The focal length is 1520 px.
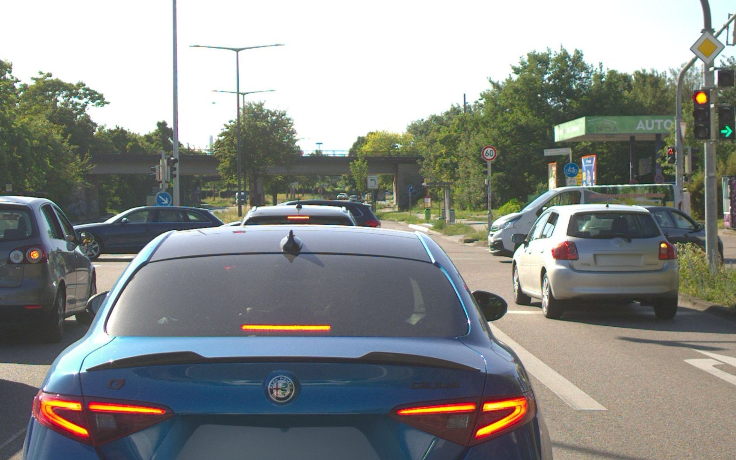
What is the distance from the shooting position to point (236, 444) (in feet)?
14.6

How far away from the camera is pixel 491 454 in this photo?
15.5 feet

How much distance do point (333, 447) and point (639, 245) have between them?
15294mm

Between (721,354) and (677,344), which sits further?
(677,344)

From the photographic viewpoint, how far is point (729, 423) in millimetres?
10940

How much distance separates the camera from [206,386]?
4.57 meters

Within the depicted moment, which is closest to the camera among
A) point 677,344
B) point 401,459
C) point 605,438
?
point 401,459

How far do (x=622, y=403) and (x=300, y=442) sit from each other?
300 inches

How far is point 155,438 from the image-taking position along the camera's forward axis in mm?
4724

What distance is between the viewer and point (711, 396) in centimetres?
1245

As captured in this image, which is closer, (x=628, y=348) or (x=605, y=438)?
(x=605, y=438)

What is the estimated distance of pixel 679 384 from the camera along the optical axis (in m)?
13.1

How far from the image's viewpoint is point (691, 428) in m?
10.6

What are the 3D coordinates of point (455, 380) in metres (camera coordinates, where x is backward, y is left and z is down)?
(-4.75, -0.27, 0.47)

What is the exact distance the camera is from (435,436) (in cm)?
467

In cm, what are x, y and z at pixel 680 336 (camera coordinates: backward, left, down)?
(-1793, -368, 124)

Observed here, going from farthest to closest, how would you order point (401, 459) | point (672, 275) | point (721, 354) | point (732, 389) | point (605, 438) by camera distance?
point (672, 275) > point (721, 354) > point (732, 389) > point (605, 438) > point (401, 459)

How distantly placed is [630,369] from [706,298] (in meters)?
8.73

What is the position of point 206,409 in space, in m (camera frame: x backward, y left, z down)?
(-4.57, 0.49, 0.54)

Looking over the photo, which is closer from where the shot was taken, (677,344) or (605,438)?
(605,438)

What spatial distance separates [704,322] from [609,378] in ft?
21.9

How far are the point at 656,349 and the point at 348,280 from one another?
454 inches

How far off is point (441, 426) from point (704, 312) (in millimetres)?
17291
